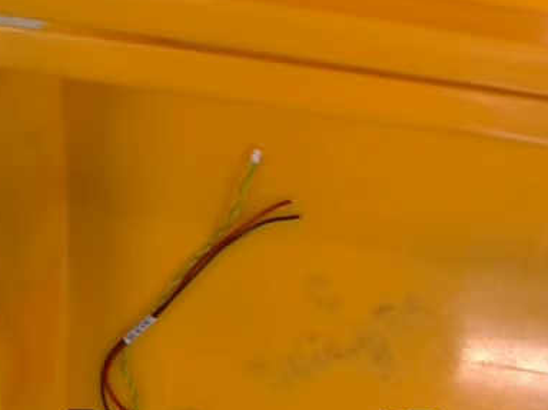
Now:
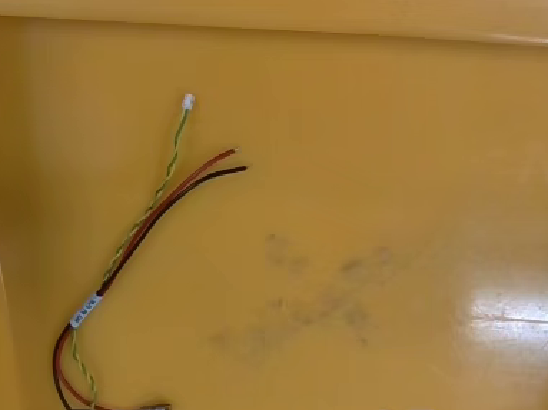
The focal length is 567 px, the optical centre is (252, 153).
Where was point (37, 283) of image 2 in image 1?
[99, 301]
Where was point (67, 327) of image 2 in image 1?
[120, 343]
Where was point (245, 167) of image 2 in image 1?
[298, 216]
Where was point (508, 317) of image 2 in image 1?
[518, 367]
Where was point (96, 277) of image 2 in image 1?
[153, 301]
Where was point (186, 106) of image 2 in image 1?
[254, 160]
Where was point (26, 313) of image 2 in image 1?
[85, 327]
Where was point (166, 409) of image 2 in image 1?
out of view
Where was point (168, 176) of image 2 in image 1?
[230, 219]
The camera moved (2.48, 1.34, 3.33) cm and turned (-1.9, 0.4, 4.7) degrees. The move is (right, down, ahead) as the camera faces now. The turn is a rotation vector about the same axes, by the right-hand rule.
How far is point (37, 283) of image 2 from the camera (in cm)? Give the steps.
Match in image 1: (99, 301)
Lens distortion: small
With the camera's turn undone = (99, 301) rotated by (1.9, -0.4, -4.7) degrees = (108, 293)
Disparity in x = 108 - 37 = 71 px
Pixels from centre = 108 - 252 = -144 px
Depth = (focal length × move right - pixels from centre × move ahead) / disparity = (567 × 2.48 - (-144) × 3.33) / 71 = (1406.16 - (-479.52)) / 71 = 1885.68 / 71 = 26.6 cm
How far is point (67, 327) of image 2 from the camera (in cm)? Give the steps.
Match in image 1: (120, 343)
Lens distortion: small
With the camera's turn undone = (120, 343) rotated by (1.9, -0.4, -4.7) degrees = (132, 333)
Disparity in x = 132 - 67 = 65 px
Pixels from centre = 132 - 252 = -120 px
Depth = (focal length × move right - pixels from centre × move ahead) / disparity = (567 × 2.48 - (-120) × 3.33) / 65 = (1406.16 - (-399.6)) / 65 = 1805.76 / 65 = 27.8 cm
